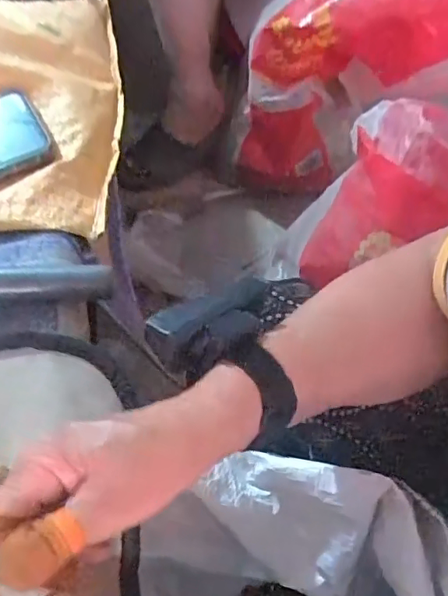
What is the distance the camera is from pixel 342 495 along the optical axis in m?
0.360

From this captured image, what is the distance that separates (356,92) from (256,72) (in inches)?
6.75

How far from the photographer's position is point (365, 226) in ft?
2.025

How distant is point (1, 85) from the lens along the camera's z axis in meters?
0.511

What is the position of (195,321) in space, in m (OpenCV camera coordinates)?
(-0.015, 0.015, 0.292)

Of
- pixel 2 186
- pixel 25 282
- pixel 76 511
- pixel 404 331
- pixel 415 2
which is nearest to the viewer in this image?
pixel 76 511

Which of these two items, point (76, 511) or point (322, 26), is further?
point (322, 26)

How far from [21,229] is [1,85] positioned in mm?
156

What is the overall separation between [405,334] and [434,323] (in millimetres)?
20

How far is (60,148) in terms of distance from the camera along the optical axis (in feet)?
1.593

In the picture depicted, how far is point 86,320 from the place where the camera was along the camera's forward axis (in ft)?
1.308

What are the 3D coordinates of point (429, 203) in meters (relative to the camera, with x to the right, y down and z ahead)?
(0.186, -0.079, 0.513)

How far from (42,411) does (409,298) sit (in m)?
0.242

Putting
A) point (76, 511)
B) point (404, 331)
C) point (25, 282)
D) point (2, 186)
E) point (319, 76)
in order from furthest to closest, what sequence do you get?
1. point (319, 76)
2. point (2, 186)
3. point (25, 282)
4. point (404, 331)
5. point (76, 511)

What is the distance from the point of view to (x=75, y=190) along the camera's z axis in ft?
1.520

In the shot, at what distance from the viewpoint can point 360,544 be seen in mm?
366

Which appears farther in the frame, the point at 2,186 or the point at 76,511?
the point at 2,186

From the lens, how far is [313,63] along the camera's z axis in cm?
89.0

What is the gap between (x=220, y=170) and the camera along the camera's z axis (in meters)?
1.122

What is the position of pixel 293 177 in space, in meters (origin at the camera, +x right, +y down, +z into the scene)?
(0.137, -0.220, 1.127)

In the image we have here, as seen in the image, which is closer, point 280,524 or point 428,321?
point 428,321

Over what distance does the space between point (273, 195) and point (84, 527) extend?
100.4 centimetres

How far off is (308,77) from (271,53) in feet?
0.241
